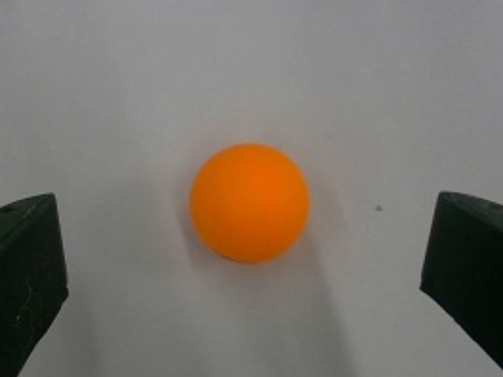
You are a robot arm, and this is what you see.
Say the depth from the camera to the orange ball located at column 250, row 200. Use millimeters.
124 mm.
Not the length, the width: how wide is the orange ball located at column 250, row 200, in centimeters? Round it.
4 cm.
